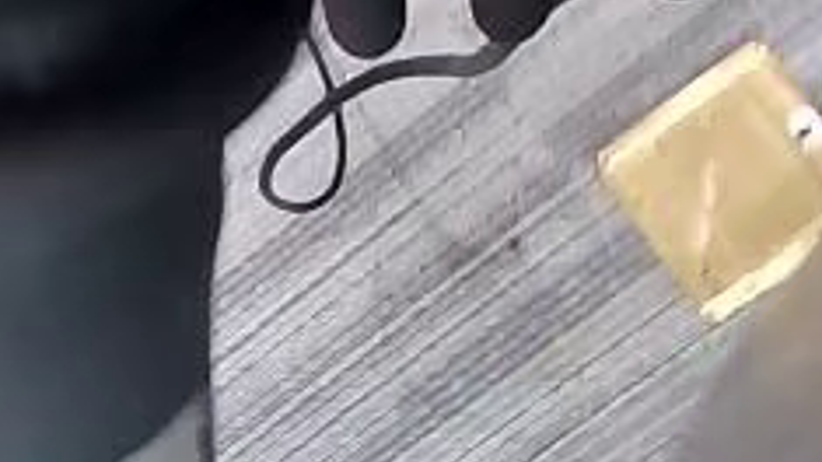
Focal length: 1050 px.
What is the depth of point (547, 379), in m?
0.573
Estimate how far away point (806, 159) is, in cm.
54.4
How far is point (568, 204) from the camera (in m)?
0.578
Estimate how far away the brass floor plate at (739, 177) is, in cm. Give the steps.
Real size ≈ 11.3 cm
Edge pixels: (647, 248), (820, 117)
Size in the image = √((820 − 647)² + (248 − 117)²) = 217 px
Distance = focal length × real size ÷ size in the image = 1050 × 11.3 ÷ 217 = 54.7 cm
